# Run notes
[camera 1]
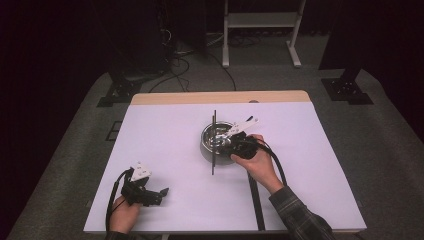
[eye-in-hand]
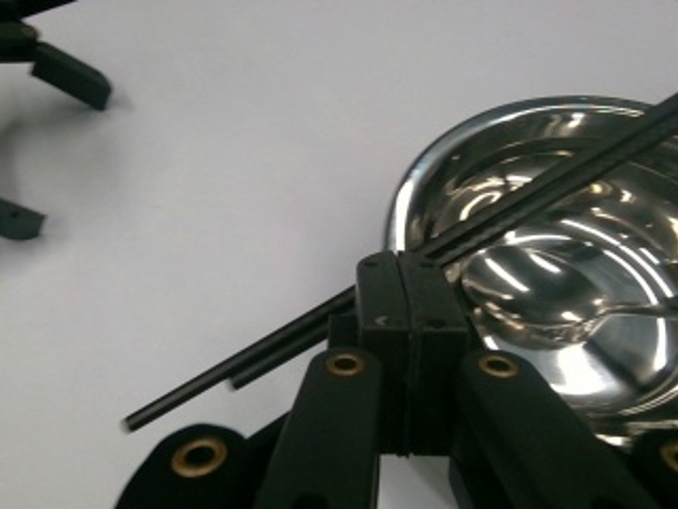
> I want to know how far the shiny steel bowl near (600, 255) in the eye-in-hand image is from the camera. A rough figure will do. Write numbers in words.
Eighteen centimetres
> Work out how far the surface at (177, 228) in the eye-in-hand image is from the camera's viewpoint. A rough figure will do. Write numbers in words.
Twenty-three centimetres
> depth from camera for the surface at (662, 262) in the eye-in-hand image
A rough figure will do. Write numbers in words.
Seventeen centimetres
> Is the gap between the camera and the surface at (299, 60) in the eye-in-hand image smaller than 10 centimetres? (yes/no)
No
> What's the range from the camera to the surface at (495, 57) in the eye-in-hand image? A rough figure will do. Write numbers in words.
Twenty-seven centimetres
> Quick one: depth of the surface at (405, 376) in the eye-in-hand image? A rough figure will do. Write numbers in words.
Eight centimetres
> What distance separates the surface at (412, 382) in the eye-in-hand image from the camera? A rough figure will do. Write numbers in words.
Eight centimetres
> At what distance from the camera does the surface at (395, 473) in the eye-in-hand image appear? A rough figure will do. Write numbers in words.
Sixteen centimetres
